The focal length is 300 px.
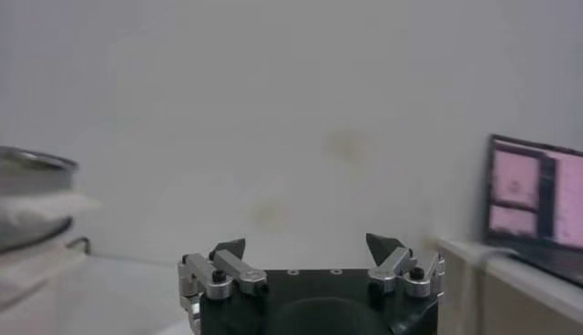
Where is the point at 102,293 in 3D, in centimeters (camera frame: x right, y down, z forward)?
(-32.0, 20.1, 49.6)

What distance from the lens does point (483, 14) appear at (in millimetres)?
714

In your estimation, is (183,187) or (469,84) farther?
(469,84)

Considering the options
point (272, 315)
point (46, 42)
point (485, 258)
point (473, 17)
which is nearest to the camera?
point (272, 315)

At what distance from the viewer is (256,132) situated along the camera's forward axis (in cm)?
65.8

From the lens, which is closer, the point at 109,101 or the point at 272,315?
the point at 272,315

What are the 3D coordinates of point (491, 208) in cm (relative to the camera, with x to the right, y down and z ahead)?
(46.2, 8.4, 69.5)

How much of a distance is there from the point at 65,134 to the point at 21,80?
0.137m

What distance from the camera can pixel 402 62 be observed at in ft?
2.274

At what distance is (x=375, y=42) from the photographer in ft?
2.244

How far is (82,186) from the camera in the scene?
633mm

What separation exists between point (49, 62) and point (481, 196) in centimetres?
102.0

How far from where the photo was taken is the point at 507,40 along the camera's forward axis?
2.378ft

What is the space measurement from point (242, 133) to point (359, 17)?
1.224 feet

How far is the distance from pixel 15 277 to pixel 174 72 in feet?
1.635

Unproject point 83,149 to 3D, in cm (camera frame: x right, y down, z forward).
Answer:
(-45.0, -5.0, 63.6)

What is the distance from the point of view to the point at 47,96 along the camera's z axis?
2.056 ft

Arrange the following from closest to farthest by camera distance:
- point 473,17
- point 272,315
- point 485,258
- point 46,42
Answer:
point 272,315 < point 485,258 < point 46,42 < point 473,17

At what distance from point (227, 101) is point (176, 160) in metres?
0.170

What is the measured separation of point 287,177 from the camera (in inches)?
26.30

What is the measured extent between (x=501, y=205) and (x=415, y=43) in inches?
16.92

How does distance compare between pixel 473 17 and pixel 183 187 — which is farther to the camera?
pixel 473 17

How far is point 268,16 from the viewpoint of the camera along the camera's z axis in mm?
658
